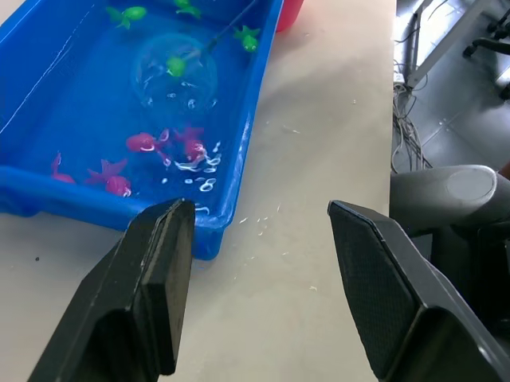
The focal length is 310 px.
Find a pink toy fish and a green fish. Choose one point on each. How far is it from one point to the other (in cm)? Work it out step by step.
Pink toy fish: at (142, 142), depth ≈ 26.1 cm
Green fish: at (133, 13), depth ≈ 31.6 cm
Offset in the image plane ≈ 14.4 cm
Depth offset = 31.6 − 26.1 = 5.5 cm
Total distance = √(offset in the image plane² + depth offset²) = √(14.4² + 5.5²) = 15.4 cm
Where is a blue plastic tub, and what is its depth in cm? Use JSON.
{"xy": [73, 71], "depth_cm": 27.7}
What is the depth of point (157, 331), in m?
0.061
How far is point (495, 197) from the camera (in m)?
0.408
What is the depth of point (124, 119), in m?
0.273
